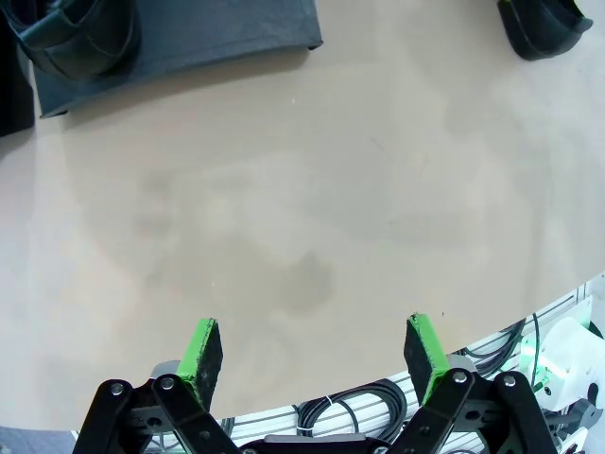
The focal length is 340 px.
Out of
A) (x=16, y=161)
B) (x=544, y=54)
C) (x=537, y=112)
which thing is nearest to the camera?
(x=16, y=161)

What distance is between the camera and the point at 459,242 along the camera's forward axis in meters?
0.313

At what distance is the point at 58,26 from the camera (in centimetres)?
10.3

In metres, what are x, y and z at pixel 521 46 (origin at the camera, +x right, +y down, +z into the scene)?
(0.245, -0.204, 0.285)

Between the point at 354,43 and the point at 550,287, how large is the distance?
1.192 feet

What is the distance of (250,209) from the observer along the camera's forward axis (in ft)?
0.919

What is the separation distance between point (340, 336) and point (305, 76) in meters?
0.235

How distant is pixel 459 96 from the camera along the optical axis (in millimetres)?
294

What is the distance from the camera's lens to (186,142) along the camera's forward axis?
0.265 meters

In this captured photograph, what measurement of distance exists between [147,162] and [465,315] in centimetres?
34.2

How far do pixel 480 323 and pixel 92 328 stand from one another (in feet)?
1.310

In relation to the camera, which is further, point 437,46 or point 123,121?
point 437,46

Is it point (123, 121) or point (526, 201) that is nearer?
point (123, 121)

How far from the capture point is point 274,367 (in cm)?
30.2

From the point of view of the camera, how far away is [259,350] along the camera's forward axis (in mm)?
297

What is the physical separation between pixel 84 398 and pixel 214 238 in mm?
232

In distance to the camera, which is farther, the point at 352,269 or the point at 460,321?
the point at 460,321

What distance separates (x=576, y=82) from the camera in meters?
0.317

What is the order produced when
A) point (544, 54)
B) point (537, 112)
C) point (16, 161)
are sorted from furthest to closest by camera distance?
point (537, 112) → point (544, 54) → point (16, 161)

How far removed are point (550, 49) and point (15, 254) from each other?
0.591m

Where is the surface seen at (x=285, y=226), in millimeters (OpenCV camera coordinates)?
(-13, -3, 286)

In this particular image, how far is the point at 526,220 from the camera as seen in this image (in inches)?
12.76

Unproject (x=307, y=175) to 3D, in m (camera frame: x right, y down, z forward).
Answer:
(0.005, -0.045, 0.283)
